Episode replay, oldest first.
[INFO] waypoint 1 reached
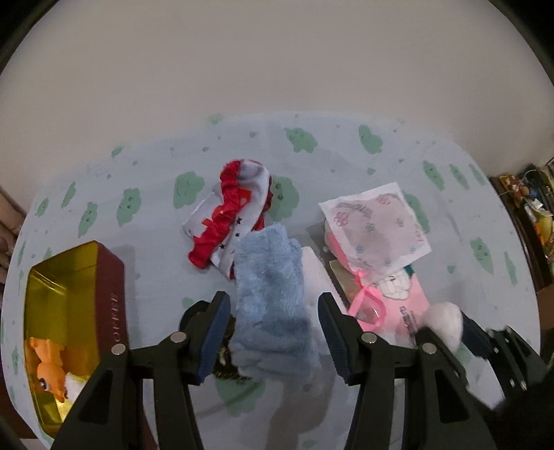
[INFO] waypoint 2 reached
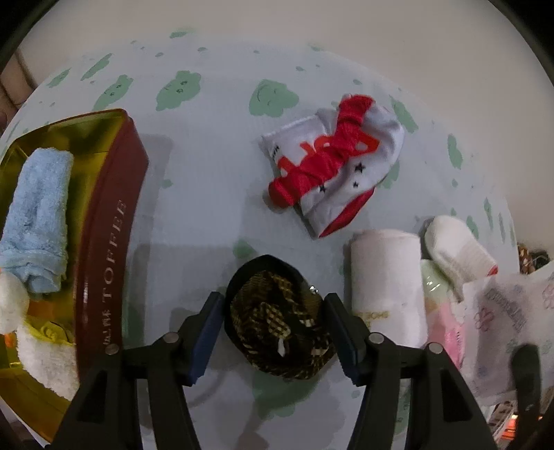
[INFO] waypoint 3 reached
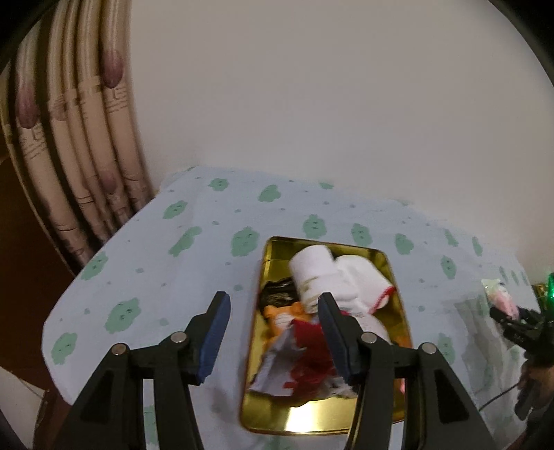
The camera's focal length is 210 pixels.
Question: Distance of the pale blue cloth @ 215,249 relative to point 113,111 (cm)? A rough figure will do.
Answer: 57 cm

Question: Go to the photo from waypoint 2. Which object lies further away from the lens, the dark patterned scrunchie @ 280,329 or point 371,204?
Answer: point 371,204

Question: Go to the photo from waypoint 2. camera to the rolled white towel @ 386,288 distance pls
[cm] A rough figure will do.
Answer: 12 cm

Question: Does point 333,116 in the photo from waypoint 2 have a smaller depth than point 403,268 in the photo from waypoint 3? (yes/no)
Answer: yes

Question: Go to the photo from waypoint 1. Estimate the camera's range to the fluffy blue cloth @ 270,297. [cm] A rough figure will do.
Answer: 13 cm

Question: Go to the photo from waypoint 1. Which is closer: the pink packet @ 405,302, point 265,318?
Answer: point 265,318

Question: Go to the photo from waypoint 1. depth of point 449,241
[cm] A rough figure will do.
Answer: 22 cm

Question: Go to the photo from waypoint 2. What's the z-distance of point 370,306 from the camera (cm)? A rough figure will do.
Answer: 12 cm

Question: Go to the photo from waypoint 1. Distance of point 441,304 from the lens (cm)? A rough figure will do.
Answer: 11 cm

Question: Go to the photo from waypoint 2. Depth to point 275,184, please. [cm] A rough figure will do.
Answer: 13 cm

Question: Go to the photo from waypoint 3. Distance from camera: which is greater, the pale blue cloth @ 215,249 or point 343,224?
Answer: point 343,224

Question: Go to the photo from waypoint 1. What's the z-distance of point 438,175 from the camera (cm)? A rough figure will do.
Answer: 29 cm

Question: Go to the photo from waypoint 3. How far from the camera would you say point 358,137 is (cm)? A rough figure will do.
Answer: 41 cm

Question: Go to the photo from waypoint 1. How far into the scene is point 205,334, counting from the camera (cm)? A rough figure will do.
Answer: 8 cm

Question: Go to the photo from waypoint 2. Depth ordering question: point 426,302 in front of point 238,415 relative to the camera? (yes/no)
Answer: no

